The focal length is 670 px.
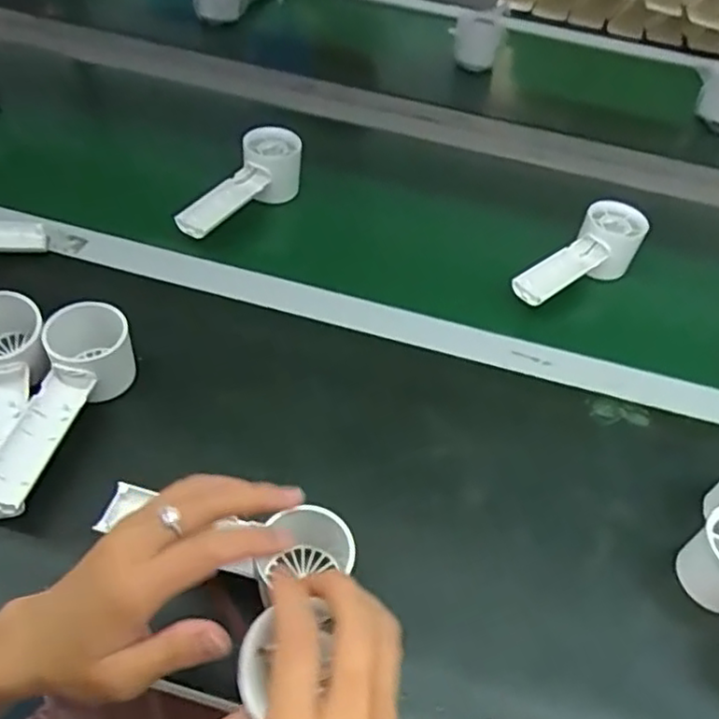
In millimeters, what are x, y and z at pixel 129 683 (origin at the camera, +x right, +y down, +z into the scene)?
(-98, 138, 286)

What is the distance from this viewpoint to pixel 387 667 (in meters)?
0.27

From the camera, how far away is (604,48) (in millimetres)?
1065

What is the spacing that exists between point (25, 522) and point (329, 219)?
40.3 centimetres

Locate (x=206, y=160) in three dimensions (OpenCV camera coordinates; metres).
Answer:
(-0.176, -0.230, 0.777)

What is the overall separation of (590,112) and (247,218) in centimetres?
67.8

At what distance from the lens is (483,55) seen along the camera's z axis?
93.1cm

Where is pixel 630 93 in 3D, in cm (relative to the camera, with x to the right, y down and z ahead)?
(43.1, -42.2, 106.7)

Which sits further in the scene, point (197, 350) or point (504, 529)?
point (197, 350)

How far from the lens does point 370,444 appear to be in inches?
19.64

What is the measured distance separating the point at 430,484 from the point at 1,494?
28.0 cm

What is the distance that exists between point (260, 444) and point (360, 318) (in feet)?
0.49

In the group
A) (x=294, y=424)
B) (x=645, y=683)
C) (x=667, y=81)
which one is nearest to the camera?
(x=645, y=683)

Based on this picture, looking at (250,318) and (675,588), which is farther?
(250,318)

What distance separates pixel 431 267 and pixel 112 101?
0.43 metres

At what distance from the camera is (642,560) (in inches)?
18.17

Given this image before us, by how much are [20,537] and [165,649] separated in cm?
19.6

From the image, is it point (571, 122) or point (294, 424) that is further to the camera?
point (571, 122)

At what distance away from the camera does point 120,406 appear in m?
0.51

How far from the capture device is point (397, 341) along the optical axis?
1.873 feet

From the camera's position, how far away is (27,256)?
57.3 cm

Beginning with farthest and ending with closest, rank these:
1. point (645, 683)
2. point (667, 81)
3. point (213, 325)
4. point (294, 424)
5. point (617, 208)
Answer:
point (667, 81), point (617, 208), point (213, 325), point (294, 424), point (645, 683)

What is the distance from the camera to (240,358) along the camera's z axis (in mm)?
550
